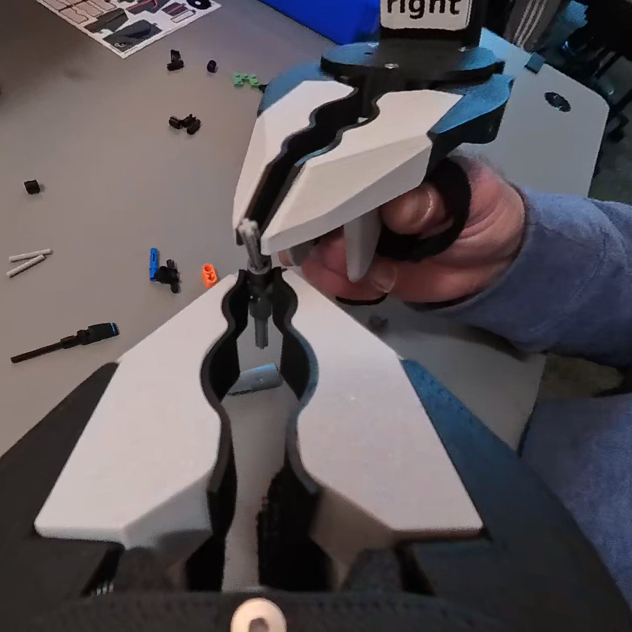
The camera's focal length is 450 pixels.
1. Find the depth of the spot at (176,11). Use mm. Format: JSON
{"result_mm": 435}
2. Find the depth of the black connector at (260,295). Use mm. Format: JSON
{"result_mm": 133}
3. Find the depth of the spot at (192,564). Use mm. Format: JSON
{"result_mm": 213}
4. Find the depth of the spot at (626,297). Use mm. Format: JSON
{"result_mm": 309}
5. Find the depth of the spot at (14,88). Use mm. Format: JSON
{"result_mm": 322}
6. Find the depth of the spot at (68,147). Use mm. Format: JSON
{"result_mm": 313}
